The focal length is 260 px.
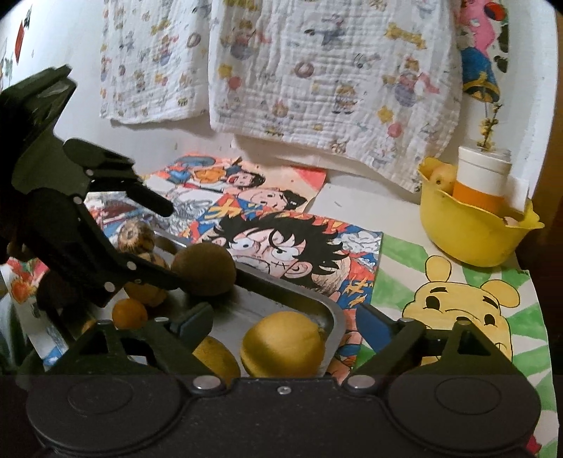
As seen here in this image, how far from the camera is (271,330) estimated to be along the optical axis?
166mm

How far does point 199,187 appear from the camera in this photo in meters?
0.481

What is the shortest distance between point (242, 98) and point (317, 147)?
0.558 feet

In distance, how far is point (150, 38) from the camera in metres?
0.459

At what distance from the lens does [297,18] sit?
1.124ft

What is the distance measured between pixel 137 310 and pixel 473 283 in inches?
15.39

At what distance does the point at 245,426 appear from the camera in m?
0.042

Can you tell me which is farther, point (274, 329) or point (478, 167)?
point (478, 167)

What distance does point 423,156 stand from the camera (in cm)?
38.6

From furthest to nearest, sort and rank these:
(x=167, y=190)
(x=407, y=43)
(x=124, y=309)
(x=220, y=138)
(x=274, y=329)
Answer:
(x=220, y=138), (x=167, y=190), (x=407, y=43), (x=124, y=309), (x=274, y=329)

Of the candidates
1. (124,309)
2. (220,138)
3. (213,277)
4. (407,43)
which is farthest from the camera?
(220,138)

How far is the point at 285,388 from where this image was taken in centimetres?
5.4

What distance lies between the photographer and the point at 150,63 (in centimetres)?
50.4

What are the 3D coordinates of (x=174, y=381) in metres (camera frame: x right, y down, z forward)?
(-0.026, 0.033, 0.052)

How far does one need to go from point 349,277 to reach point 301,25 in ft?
1.401

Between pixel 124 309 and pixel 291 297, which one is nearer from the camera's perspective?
pixel 124 309

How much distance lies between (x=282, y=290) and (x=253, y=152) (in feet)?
1.255

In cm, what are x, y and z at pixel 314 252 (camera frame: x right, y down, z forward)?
(3.7, 1.2, 33.1)

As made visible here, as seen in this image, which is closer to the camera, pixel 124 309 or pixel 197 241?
pixel 124 309

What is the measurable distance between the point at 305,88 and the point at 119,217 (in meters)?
0.389

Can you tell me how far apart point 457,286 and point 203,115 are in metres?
0.607

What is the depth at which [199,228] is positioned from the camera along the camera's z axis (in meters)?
0.365

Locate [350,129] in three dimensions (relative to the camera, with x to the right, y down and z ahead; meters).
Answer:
(0.116, -0.198, 0.422)
